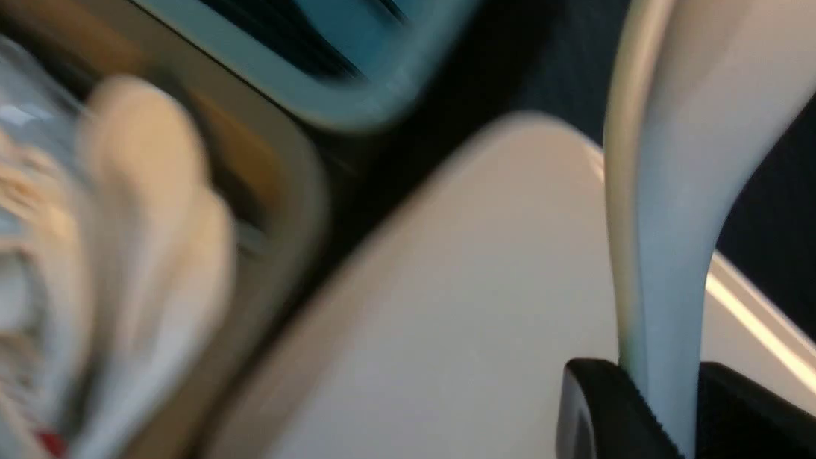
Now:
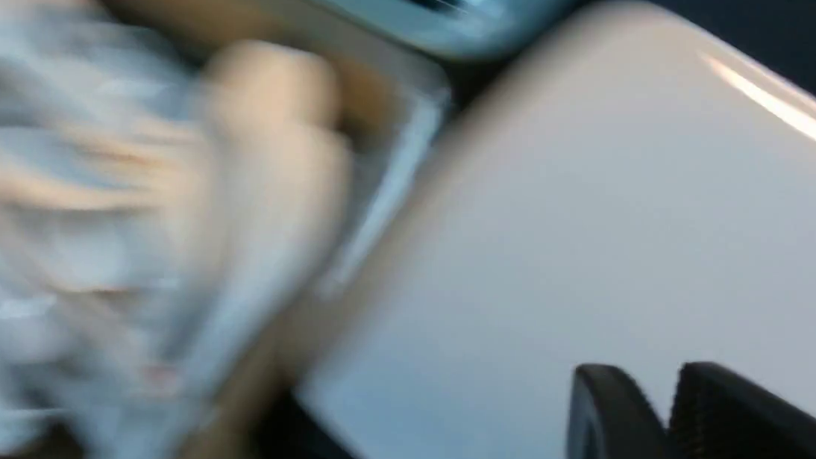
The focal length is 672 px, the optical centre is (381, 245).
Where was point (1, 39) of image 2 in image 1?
out of view
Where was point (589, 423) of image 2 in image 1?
on the gripper
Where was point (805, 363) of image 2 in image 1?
out of view
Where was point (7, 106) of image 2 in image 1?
out of view
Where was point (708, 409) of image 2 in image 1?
on the gripper
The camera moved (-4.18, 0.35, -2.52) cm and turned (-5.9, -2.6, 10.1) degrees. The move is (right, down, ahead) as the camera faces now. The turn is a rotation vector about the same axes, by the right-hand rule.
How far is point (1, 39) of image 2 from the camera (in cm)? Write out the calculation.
Match in image 1: out of view, so can't triangulate
Depth by eye ≈ 27.8 cm
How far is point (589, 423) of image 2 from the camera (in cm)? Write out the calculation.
Match in image 1: it moves with the camera, so can't triangulate
Depth by eye ≈ 9.7 cm
